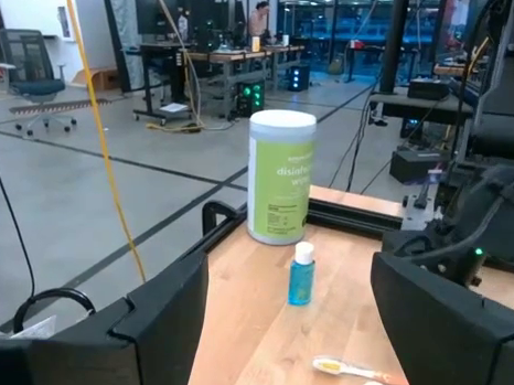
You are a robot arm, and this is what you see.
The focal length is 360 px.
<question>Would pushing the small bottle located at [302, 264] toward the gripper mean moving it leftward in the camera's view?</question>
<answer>Yes</answer>
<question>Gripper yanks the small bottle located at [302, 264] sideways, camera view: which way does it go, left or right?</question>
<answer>Left</answer>
